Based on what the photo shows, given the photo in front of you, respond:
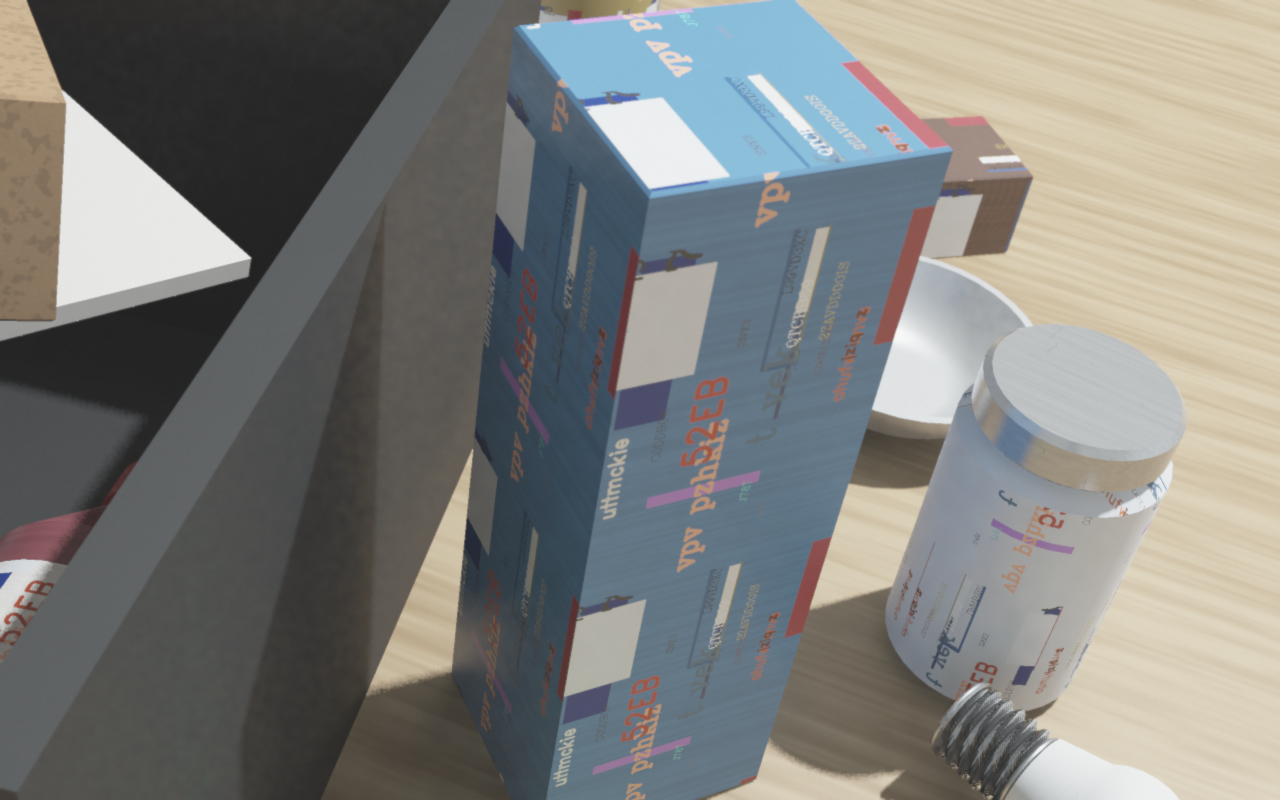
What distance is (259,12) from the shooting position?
0.464 m

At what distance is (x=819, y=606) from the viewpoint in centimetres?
49.6

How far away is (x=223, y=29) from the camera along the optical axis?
0.470 metres

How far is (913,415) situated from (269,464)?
0.282 meters

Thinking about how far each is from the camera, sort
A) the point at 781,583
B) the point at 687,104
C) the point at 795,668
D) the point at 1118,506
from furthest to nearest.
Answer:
the point at 795,668 → the point at 1118,506 → the point at 781,583 → the point at 687,104

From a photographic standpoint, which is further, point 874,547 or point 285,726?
point 874,547

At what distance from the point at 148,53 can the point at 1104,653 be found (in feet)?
1.146

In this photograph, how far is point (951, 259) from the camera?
2.145 ft

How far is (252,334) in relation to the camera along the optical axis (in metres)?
0.294

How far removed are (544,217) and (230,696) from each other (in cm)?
11.4

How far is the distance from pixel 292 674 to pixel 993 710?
7.58 inches

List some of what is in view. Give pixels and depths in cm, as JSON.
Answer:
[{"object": "box", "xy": [674, 385], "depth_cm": 31.7}]

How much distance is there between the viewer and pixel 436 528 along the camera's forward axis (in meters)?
0.495

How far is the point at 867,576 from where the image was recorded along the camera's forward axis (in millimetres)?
508

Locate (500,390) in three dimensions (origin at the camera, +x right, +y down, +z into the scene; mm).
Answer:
(-33, -2, 370)

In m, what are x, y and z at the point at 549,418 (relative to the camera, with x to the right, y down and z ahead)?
(-0.020, 0.004, 0.345)

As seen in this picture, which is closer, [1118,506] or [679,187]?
[679,187]

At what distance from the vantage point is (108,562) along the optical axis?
0.814ft
